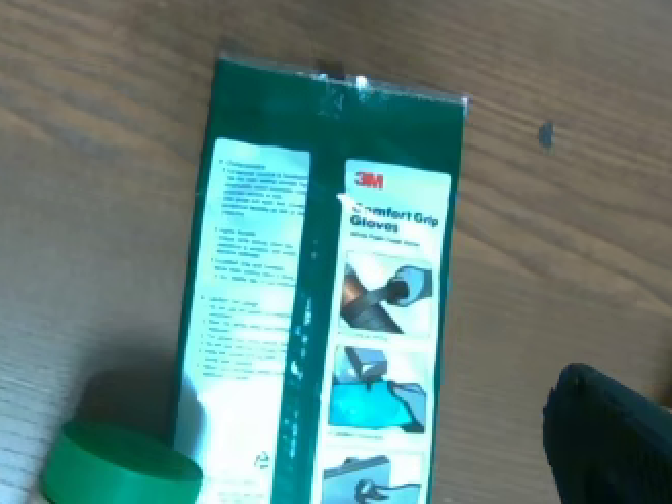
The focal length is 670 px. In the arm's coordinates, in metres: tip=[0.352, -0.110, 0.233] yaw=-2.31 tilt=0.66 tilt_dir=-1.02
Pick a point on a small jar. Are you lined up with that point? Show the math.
Small jar: at (117, 482)
Spot straight below the gripper: (141, 314)
Error right in the picture ≈ -0.010 m
Error up in the picture ≈ -0.060 m
Picture right, in the arm's axes = (cos(yaw), sin(yaw)) = (cos(-2.31), sin(-2.31)) = (-0.674, -0.739)
Picture up, in the arm's axes = (-sin(yaw), cos(yaw)) = (0.739, -0.674)
Move = error right × picture right + error up × picture up = -0.010 × (-0.674, -0.739) + (-0.060) × (0.739, -0.674) = (-0.038, 0.048) m
New position = tip + move = (0.352, -0.110) + (-0.038, 0.048) = (0.314, -0.062) m
Distance to move = √((-0.038)² + 0.048²) = 0.061 m
Lined up (within 0.02 m)? 0.061 ≥ 0.02, so no
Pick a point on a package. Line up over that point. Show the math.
Package: at (332, 152)
Spot straight below the gripper: (141, 314)
Error right in the picture ≈ 0.097 m
Error up in the picture ≈ 0.084 m
Picture right, in the arm's axes = (cos(yaw), sin(yaw)) = (cos(-2.31), sin(-2.31)) = (-0.674, -0.739)
Picture up, in the arm's axes = (-sin(yaw), cos(yaw)) = (0.739, -0.674)
Move = error right × picture right + error up × picture up = 0.097 × (-0.674, -0.739) + 0.084 × (0.739, -0.674) = (-0.003, -0.128) m
New position = tip + move = (0.352, -0.110) + (-0.003, -0.128) = (0.349, -0.238) m
Distance to move = √((-0.003)² + (-0.128)²) = 0.128 m
Lined up to begin with (within 0.02 m)? 0.128 ≥ 0.02, so no
